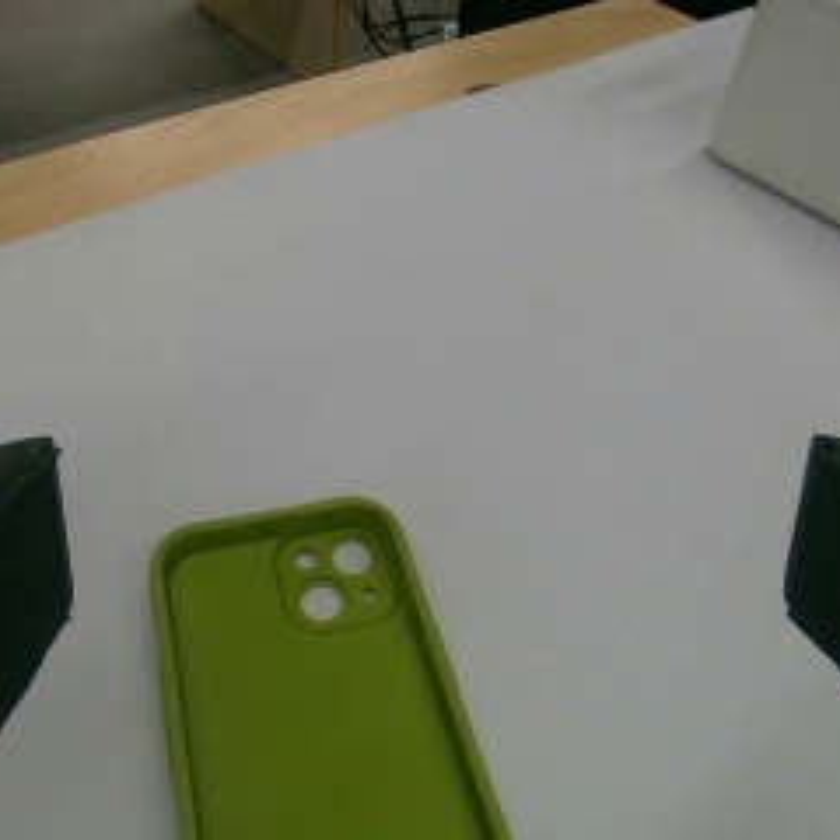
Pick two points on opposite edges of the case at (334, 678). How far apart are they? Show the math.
Real size ≈ 7.8 cm
Opposite edges: (161, 700), (450, 664)
Size in pixels = √((450 - 161)² + (700 - 664)²) = 291 px
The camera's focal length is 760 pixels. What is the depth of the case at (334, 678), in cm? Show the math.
Distance = focal length · real size / size in pixels = 760 · 7.8 / 291 = 20.4 cm
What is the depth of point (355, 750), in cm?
20.0
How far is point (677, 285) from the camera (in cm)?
34.5
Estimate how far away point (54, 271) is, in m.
0.32
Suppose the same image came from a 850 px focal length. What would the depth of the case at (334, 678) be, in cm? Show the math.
Distance = focal length · real size / size in pixels = 850 · 7.8 / 291 = 22.8 cm
